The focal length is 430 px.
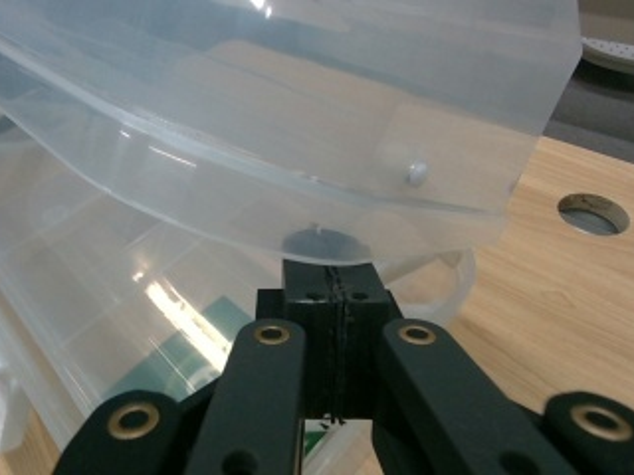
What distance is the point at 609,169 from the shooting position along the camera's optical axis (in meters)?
0.398

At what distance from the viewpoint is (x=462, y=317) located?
0.299 m

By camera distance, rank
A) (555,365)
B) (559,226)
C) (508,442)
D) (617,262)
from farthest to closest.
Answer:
(559,226)
(617,262)
(555,365)
(508,442)

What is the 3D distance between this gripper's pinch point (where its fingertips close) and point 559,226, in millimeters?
308

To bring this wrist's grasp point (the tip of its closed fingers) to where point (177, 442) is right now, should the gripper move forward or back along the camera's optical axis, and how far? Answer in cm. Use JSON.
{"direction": "back", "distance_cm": 5.8}

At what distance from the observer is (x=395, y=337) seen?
0.244ft

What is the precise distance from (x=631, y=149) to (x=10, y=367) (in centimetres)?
158.3

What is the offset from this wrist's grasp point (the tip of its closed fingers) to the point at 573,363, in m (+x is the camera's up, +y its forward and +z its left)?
(-0.068, 0.162, -0.156)

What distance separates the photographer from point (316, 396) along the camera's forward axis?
0.083 m

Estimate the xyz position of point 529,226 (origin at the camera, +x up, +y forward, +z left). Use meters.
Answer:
(0.009, 0.356, -0.168)

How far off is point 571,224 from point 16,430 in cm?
39.8

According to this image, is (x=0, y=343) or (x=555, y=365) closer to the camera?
(x=0, y=343)

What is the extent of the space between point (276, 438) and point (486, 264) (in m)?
0.309

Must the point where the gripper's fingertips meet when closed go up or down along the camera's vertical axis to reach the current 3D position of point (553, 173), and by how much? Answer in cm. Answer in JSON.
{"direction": "up", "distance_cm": 6.6}

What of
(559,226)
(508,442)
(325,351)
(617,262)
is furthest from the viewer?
(559,226)

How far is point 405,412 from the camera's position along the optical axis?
0.212 ft

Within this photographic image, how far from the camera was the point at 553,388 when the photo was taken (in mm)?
264

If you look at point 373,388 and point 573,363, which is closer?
point 373,388

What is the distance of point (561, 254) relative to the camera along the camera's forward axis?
13.16 inches

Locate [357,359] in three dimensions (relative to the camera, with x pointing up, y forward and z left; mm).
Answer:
(-23, 84, -8)

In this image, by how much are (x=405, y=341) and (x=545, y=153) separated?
1.340ft

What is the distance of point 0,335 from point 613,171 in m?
0.469

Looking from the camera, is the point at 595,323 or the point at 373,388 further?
the point at 595,323

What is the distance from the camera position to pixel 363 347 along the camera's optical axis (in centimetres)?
8.4

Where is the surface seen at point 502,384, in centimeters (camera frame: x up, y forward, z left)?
(-8.9, 26.6, -11.0)

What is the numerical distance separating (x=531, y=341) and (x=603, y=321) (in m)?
0.051

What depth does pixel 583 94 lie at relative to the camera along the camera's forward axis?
5.054 feet
